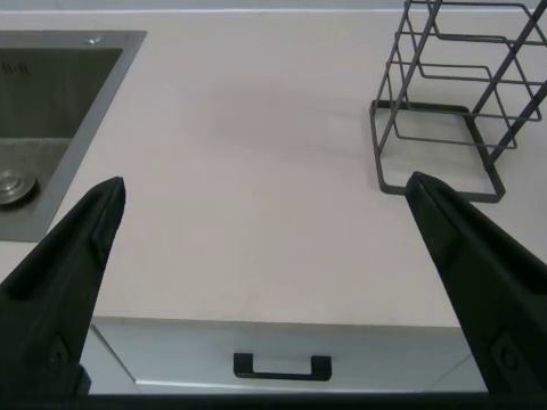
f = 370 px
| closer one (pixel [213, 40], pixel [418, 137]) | pixel [418, 137] |
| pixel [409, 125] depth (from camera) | 44.8 cm |
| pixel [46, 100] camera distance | 60.0 cm |
